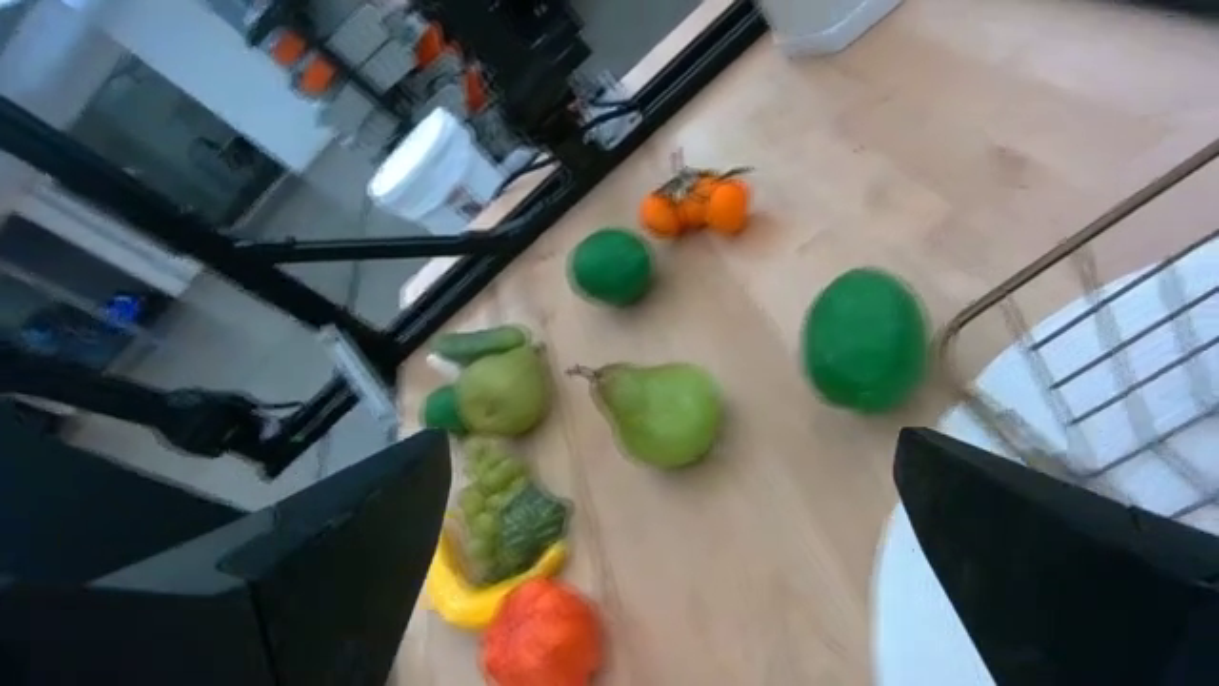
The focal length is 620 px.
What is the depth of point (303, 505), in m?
0.07
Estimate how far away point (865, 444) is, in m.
0.35
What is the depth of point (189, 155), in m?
4.89
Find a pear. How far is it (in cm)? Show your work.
Location: (658, 401)
Endpoints: (644, 367), (647, 464)
Size in the image = √((647 - 644)² + (464 - 367)²) = 97 px
Real size ≈ 6.4 cm
Distance = focal length · real size / size in the image = 620 · 6.4 / 97 = 40.9 cm
